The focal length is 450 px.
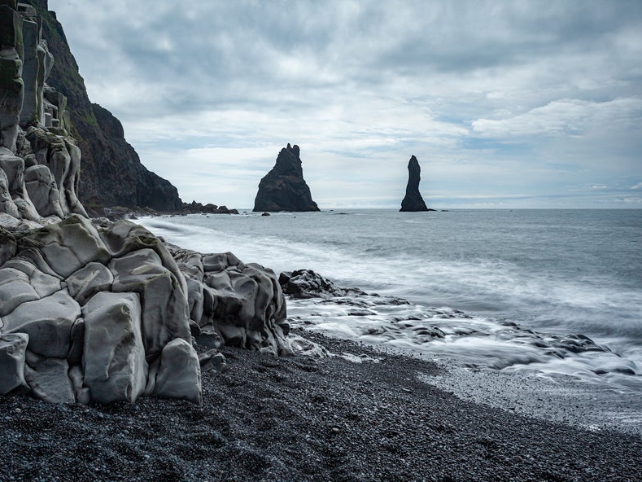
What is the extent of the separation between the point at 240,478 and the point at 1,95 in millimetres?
17172

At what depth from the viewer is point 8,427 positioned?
3197mm

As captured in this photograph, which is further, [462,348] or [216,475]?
[462,348]

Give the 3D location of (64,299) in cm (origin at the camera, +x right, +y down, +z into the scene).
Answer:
(-266, 60, 461)

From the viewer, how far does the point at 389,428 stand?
4.81m

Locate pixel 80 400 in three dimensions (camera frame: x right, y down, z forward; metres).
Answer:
(-2.08, 1.38, 3.84)

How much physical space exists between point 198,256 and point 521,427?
6.00 metres

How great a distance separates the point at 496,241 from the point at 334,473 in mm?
40824

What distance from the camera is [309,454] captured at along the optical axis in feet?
13.0

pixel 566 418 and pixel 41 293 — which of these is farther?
pixel 566 418

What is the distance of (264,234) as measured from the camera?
5007cm

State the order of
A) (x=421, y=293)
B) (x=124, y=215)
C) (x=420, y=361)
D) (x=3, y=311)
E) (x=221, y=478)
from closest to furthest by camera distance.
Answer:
(x=221, y=478) < (x=3, y=311) < (x=420, y=361) < (x=421, y=293) < (x=124, y=215)

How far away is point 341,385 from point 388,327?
4.94 meters

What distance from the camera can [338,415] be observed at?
4.95 m

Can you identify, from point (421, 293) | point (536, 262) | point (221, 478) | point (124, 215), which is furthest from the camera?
point (124, 215)

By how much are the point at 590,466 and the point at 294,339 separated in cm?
512

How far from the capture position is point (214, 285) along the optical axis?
7.68 m

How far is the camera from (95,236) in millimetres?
5828

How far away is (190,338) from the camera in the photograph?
5.21m

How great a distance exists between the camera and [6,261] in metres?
5.12

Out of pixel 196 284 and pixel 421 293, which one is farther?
pixel 421 293

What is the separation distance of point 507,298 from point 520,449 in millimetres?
11826

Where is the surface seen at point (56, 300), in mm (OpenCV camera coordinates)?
(-2691, 608, 4518)
